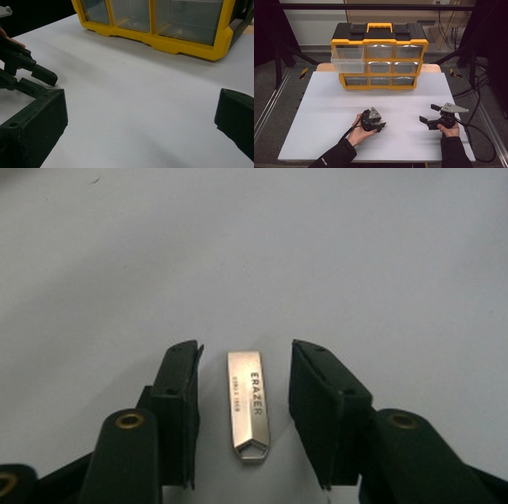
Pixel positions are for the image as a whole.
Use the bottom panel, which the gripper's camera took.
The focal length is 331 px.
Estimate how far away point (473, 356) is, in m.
0.13
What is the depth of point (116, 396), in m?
0.11
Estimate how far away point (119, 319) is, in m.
0.13
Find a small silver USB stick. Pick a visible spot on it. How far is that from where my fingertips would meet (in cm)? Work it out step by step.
Where the fingertips would meet: pixel (239, 371), depth ~ 11.4 cm
Small silver USB stick: pixel (249, 408), depth ~ 11.0 cm
Ahead = object depth - fingertip depth = 11.0 - 11.4 = -0.4 cm
Right of the fingertips ~ 0.3 cm
Down from the fingertips ~ 1.2 cm
Distance = sqrt(ahead**2 + right**2 + down**2) = sqrt((-0.4)**2 + 0.3**2 + 1.2**2) = 1.3 cm
